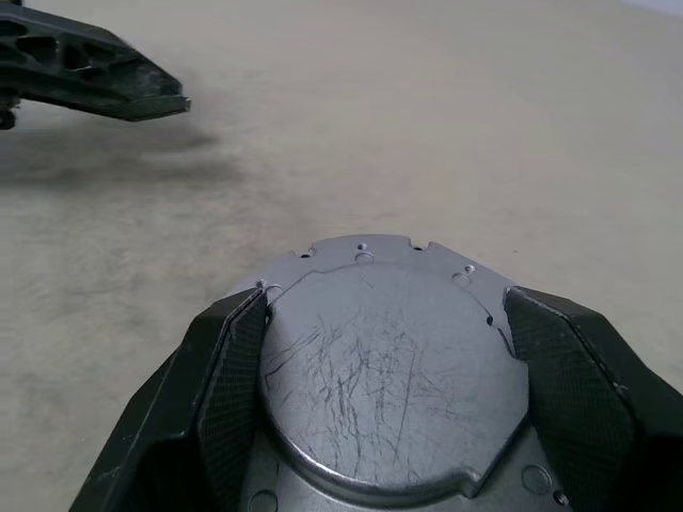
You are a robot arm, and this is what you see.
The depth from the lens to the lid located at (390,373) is 9cm.
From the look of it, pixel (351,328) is 10cm from the camera.
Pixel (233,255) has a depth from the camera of 15cm.
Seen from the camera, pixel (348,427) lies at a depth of 8cm.
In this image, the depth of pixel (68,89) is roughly 15cm.
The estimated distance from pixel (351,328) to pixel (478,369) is 3cm.
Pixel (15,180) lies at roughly 18cm from the camera.
